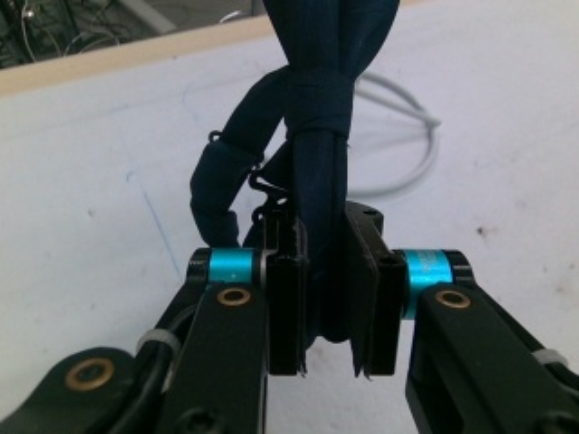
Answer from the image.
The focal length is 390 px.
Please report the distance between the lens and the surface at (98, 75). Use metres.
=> approx. 0.302 m
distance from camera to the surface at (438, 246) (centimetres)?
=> approx. 22.8 cm
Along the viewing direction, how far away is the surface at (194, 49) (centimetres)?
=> approx. 35.0 cm
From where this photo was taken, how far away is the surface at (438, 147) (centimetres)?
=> approx. 27.9 cm
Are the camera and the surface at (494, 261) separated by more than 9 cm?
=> yep
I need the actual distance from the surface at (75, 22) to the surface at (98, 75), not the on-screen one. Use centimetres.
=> approx. 138.6 cm
